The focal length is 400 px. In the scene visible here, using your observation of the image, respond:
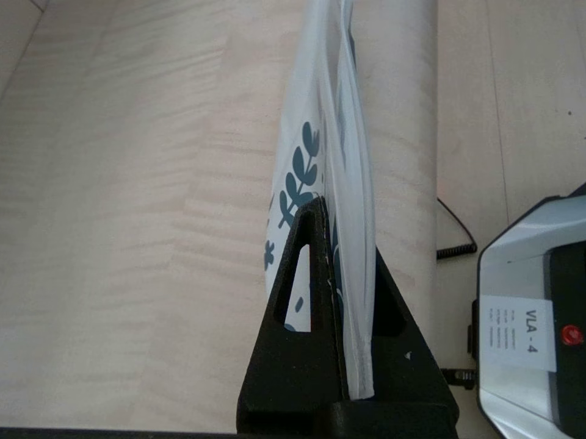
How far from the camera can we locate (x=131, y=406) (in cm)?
19.0

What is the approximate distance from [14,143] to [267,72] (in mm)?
222

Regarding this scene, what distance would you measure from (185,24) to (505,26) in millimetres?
1090

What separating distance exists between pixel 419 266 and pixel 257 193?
9.1 centimetres

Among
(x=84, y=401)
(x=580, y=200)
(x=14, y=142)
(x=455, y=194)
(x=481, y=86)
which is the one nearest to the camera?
(x=84, y=401)

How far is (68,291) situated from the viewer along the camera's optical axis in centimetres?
23.5

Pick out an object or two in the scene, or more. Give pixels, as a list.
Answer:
- bag (328,122)

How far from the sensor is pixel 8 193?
296mm

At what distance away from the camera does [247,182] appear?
0.22 metres

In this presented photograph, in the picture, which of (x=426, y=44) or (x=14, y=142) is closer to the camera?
(x=426, y=44)

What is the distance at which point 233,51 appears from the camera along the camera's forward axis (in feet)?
0.88

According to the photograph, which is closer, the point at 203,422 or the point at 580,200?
the point at 203,422

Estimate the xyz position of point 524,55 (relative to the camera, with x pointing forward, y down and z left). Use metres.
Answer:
(1.034, -0.427, -0.600)

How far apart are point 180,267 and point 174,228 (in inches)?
1.00

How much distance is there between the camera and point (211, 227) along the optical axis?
0.715 feet

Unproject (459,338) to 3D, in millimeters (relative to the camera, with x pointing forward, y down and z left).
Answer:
(793, 239, -334)

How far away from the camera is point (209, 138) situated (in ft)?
0.81

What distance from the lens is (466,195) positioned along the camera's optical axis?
93.1 cm
